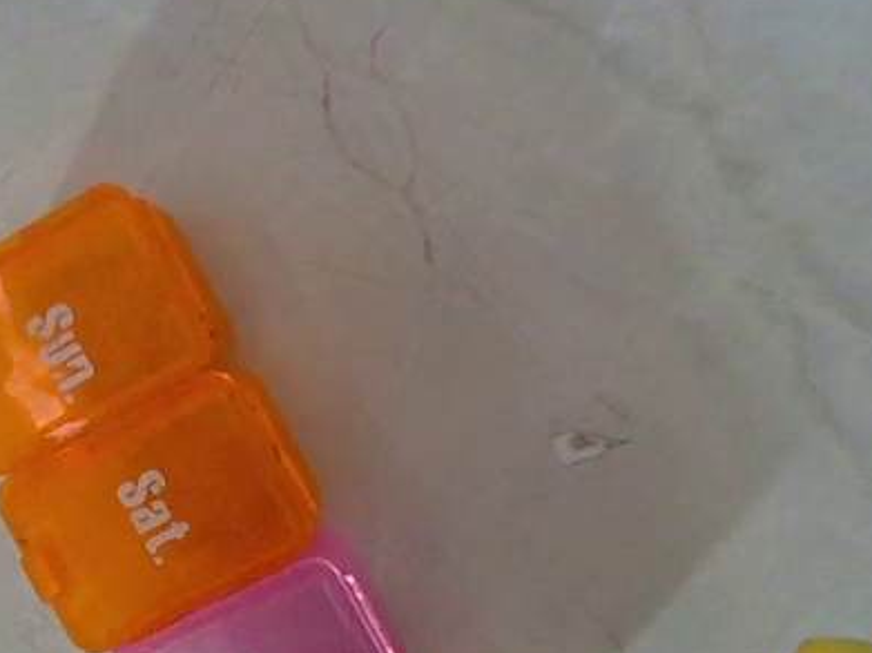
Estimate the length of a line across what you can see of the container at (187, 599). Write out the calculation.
Actual size ≈ 3.7 cm
Opposite edges: (93, 652), (315, 530)
Size in the image = √((315 − 93)² + (652 − 530)²) = 253 px
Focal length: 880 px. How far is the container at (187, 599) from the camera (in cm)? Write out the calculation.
Depth = focal length × actual size ÷ size in the image = 880 × 3.7 ÷ 253 = 12.9 cm
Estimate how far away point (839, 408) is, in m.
0.135
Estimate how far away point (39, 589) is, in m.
0.127
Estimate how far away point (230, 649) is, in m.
0.126
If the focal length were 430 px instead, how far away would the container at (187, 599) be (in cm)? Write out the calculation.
Depth = focal length × actual size ÷ size in the image = 430 × 3.7 ÷ 253 = 6.3 cm
